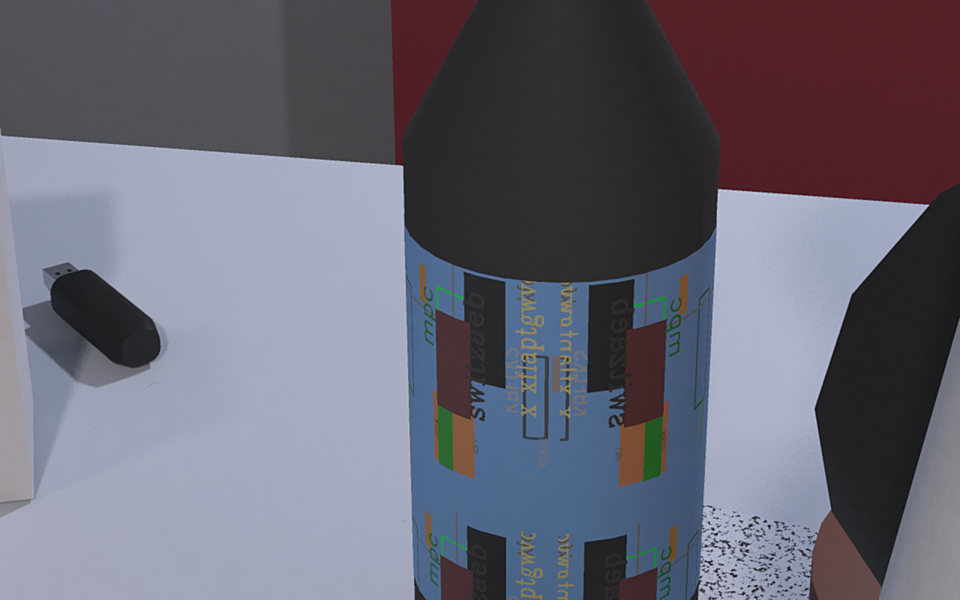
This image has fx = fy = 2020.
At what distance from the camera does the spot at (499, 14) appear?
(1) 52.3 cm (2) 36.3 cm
2
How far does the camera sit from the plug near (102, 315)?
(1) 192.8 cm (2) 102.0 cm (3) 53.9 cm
3
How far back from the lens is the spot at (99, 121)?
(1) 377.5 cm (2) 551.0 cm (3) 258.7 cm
3
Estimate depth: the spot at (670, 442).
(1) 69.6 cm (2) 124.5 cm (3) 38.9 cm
3
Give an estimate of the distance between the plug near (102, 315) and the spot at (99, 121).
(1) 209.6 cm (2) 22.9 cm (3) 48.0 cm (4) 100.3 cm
1
